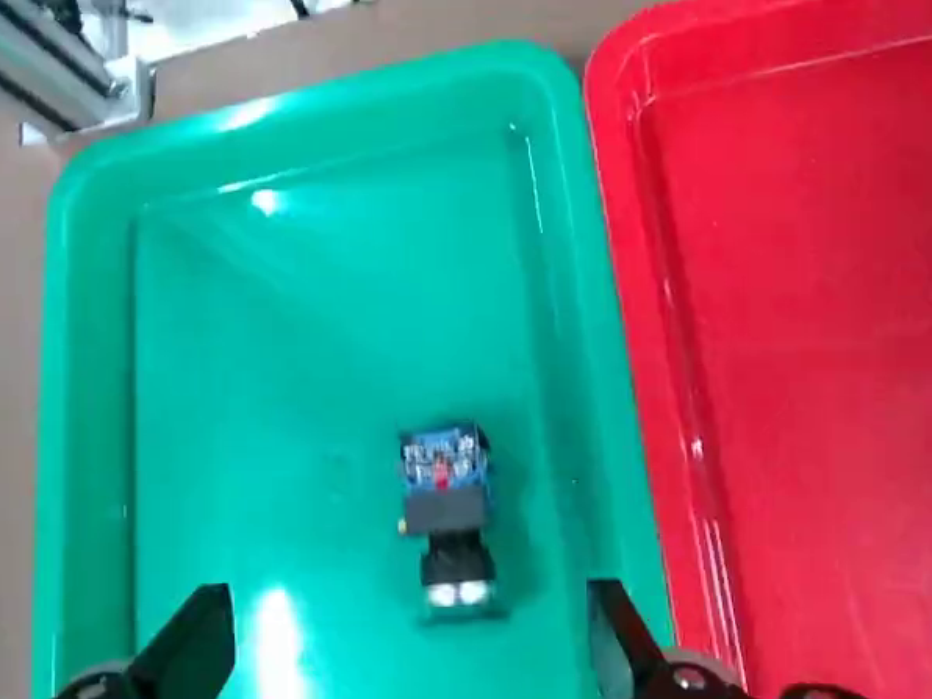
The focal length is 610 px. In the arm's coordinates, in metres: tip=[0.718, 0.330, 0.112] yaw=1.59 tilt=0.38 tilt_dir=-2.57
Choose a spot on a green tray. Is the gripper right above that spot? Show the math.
Green tray: at (89, 388)
Where the gripper would land: (469, 557)
Gap right in the picture ≈ -0.186 m
Gap up in the picture ≈ 0.074 m
Picture right, in the arm's axes = (cos(yaw), sin(yaw)) = (cos(1.59), sin(1.59)) = (-0.019, 1.000)
Picture up, in the arm's axes = (-sin(yaw), cos(yaw)) = (-1.000, -0.019)
Move = gap right * picture right + gap up * picture up = -0.186 * (-0.019, 1.000) + 0.074 * (-1.000, -0.019) = (-0.070, -0.187) m
New position = tip + move = (0.718, 0.330) + (-0.070, -0.187) = (0.648, 0.143) m
Length of the move = sqrt((-0.070)^2 + (-0.187)^2) = 0.200 m
Lined up (within 0.02 m)? 0.200 >= 0.02, so no
